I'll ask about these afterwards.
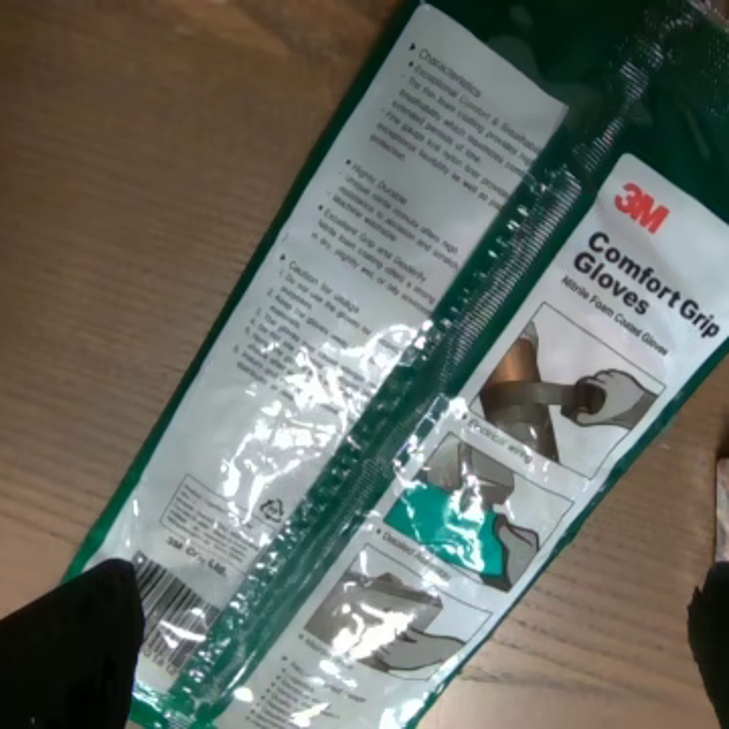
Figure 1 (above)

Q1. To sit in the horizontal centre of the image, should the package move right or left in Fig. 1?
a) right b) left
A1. b)

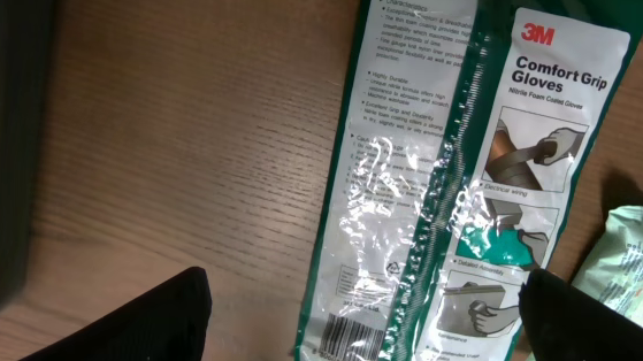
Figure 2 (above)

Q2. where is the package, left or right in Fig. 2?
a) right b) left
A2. a)

